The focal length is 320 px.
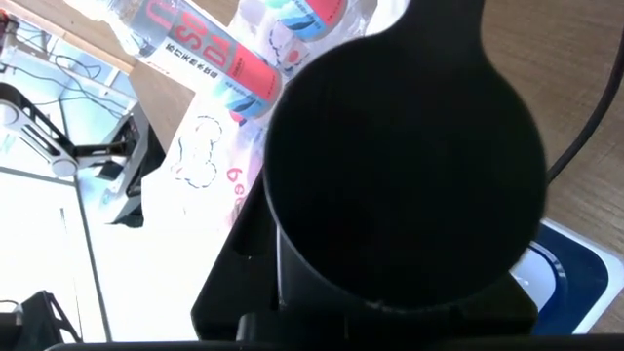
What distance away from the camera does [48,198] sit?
227.3 centimetres

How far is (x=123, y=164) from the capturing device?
163.5 centimetres

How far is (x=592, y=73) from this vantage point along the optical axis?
0.174m

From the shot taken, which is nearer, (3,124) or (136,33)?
(136,33)

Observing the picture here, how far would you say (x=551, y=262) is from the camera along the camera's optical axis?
0.501ft

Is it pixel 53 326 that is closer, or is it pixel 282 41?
pixel 282 41

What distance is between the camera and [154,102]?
51.5 cm

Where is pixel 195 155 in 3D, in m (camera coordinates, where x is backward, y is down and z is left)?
(-0.303, -0.017, 0.111)

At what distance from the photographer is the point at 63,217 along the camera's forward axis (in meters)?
2.216

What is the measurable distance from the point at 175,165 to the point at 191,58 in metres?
0.105

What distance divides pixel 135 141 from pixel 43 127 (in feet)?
1.199

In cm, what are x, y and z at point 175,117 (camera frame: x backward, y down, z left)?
(-46.0, -8.2, 19.8)

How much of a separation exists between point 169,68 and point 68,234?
2514mm

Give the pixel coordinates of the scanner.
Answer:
(570, 278)

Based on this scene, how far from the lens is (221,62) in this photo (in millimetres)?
236

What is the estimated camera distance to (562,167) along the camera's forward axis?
173mm

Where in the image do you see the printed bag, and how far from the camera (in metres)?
(210,146), 0.316 metres

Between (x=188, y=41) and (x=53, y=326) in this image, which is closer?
(x=188, y=41)

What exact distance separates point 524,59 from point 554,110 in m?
0.039
